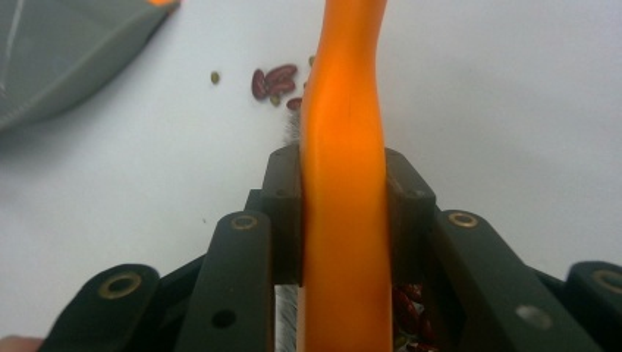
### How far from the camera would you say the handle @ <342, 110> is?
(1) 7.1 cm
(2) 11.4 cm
(1)

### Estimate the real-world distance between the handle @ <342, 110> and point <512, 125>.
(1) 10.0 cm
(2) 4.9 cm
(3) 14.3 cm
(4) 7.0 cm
(1)

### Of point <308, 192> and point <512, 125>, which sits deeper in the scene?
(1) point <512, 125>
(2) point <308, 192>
(1)

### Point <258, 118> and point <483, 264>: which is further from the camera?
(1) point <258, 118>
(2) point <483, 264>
(1)

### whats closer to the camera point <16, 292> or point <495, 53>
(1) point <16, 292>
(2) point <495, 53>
(2)

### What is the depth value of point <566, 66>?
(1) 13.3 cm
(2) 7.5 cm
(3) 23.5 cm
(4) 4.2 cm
(1)

